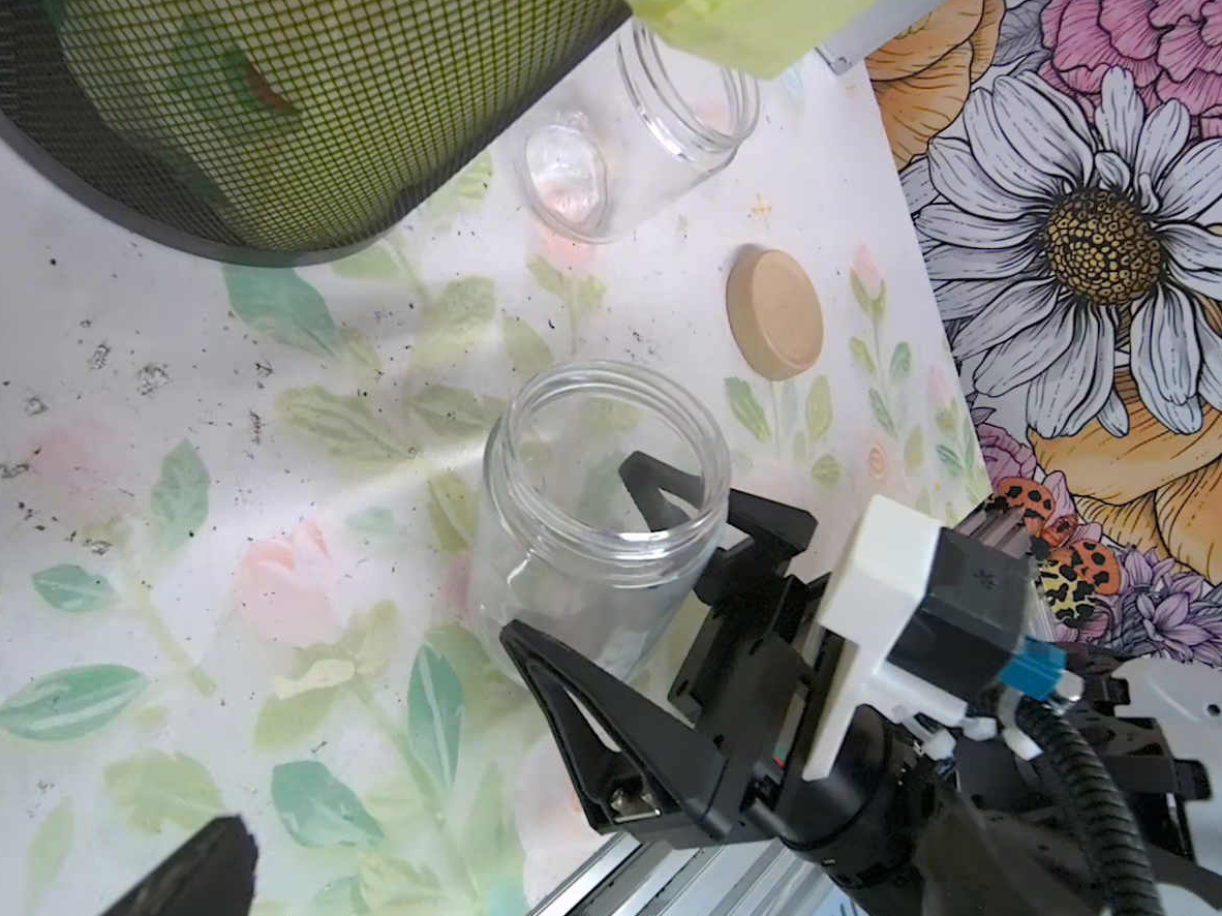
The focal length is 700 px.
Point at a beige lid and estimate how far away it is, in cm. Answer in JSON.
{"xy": [770, 293], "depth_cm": 46.6}
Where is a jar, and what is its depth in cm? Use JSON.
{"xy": [571, 555], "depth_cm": 22.8}
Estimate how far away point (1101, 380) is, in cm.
64.6
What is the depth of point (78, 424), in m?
0.228
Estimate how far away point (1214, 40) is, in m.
0.544
